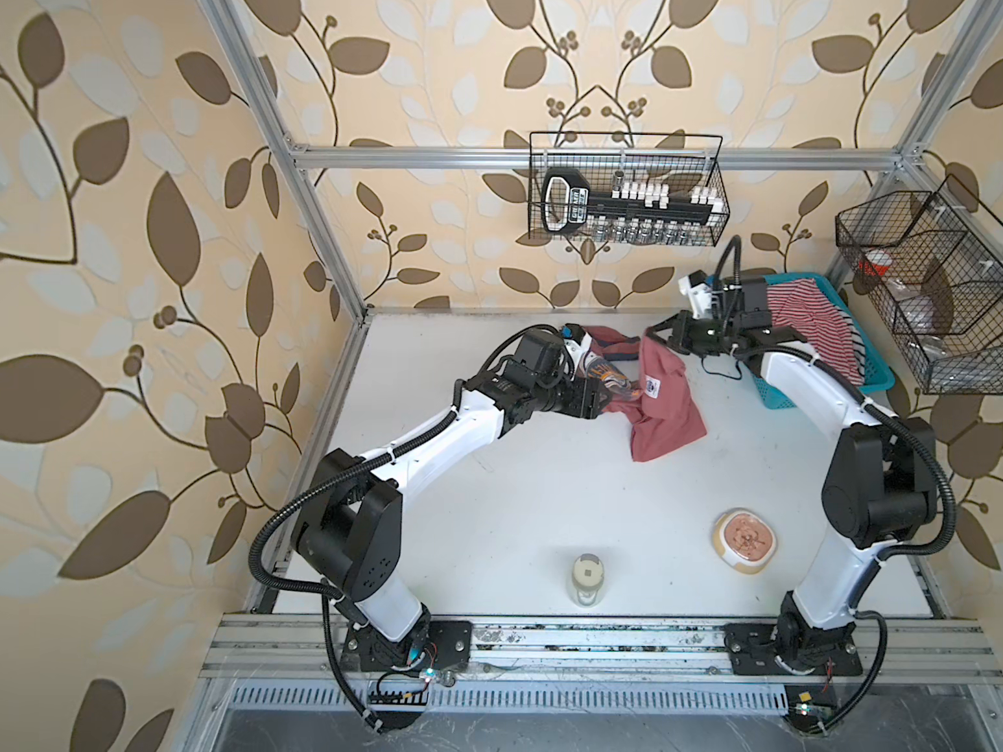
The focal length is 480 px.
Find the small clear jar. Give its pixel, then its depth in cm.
(587, 582), 72.5 cm
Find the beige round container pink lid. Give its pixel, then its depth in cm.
(745, 540), 84.0 cm
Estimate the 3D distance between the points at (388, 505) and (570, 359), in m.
0.373
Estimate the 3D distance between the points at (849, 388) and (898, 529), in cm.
15.9
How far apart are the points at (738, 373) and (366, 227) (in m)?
0.849
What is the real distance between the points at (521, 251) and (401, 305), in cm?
37.6
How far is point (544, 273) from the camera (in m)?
1.177
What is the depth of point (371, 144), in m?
0.932
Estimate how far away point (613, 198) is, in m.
0.840
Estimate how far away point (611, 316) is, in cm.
121.8
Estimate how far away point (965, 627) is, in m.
0.788
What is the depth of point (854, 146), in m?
0.931
